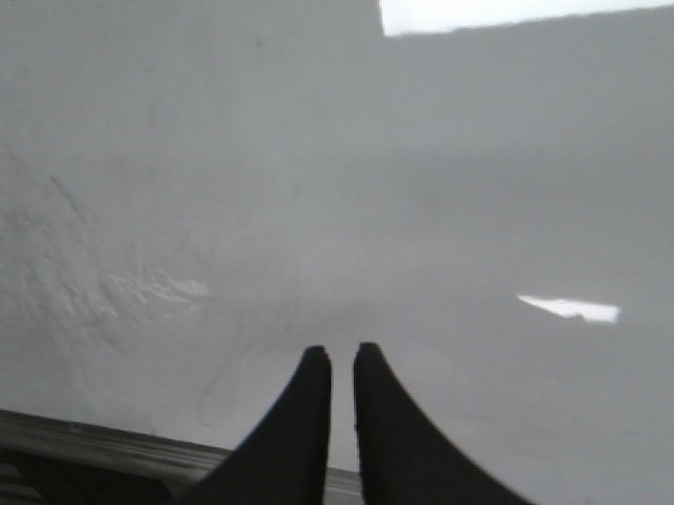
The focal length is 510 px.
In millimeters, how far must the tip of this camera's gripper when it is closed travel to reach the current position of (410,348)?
124

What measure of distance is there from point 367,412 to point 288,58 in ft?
0.686

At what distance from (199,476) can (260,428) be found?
0.198 meters

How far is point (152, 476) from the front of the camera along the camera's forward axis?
258 millimetres

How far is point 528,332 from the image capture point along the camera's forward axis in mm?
223

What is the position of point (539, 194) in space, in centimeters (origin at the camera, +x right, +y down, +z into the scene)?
(8.6, -2.0, 22.3)

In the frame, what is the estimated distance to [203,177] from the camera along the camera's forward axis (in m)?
0.266

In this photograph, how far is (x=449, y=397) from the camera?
0.232 metres

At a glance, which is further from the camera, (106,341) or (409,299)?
(106,341)

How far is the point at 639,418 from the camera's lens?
0.697ft

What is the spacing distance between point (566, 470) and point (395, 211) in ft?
0.434

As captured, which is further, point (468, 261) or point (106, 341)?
point (106, 341)

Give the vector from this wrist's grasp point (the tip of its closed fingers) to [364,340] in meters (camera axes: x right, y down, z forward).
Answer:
(0.010, 0.015, 0.125)

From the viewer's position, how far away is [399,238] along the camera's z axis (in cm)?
23.8

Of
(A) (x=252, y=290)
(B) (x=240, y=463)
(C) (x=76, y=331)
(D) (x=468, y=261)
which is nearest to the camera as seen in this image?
(B) (x=240, y=463)

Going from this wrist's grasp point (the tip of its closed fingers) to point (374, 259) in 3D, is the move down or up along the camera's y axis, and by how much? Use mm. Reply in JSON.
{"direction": "up", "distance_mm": 23}

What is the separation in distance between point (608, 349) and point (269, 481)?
0.629 feet

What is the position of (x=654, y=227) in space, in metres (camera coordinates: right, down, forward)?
(0.127, -0.006, 0.211)

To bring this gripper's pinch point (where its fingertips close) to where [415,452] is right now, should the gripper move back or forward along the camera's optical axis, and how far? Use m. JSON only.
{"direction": "back", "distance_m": 0.045}

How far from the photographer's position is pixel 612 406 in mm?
215

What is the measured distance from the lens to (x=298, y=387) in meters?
0.092

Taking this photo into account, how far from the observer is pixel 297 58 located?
0.254 metres

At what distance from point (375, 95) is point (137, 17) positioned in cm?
14.1

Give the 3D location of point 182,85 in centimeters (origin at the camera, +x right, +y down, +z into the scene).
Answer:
(-8.3, -8.1, 27.1)

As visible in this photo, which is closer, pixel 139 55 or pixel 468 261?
pixel 468 261

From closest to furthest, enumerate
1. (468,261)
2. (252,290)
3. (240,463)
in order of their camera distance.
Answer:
(240,463) → (468,261) → (252,290)
